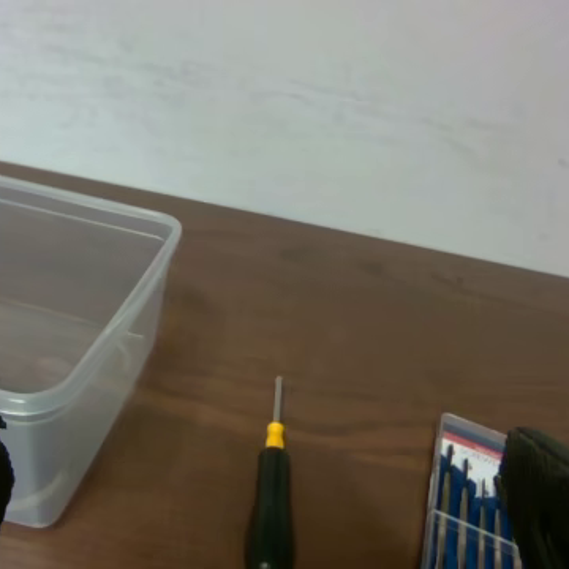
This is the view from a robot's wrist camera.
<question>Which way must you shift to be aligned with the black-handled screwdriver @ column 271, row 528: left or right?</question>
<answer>right</answer>
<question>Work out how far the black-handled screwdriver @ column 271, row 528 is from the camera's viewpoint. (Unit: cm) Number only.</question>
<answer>26.2</answer>
